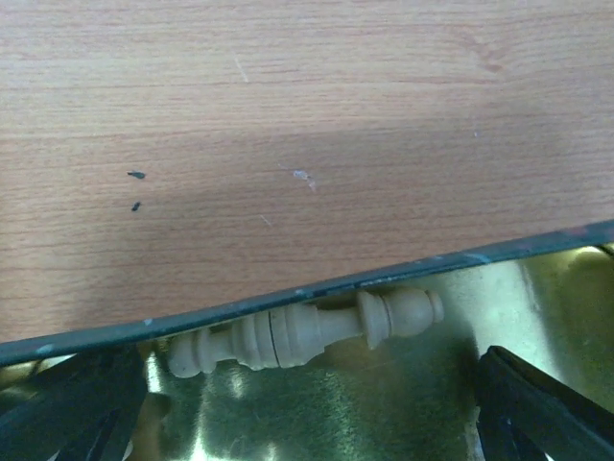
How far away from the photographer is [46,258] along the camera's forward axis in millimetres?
115

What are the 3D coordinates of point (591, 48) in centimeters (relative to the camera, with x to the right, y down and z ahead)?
(8.8, -5.5, 11.4)

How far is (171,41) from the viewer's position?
0.407ft

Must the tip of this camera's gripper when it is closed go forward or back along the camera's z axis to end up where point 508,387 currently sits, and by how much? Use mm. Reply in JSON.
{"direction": "back", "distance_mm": 19}

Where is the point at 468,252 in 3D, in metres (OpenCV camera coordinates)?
(0.046, 0.007, 0.107)

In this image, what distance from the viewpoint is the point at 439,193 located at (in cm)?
11.1

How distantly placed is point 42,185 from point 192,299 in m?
0.062

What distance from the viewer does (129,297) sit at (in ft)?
0.367

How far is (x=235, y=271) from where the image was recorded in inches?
4.37

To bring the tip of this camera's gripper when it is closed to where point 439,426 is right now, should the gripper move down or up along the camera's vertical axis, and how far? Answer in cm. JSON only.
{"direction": "down", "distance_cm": 1.9}

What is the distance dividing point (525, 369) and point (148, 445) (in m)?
0.097

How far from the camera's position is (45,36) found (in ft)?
0.418

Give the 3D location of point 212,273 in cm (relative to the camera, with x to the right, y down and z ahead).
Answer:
(-2.8, 1.3, 11.1)

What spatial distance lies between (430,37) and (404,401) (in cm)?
10.9

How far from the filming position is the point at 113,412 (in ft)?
0.270

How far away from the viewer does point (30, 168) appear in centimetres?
12.0

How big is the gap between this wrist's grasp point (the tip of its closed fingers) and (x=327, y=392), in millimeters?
14

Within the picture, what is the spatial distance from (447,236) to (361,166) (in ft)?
0.107

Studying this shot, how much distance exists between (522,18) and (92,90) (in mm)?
141

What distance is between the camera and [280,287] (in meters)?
0.109

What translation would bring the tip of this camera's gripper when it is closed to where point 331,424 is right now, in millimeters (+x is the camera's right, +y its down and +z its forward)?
(5, 20, 4)

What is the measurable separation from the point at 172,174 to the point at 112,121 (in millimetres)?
28
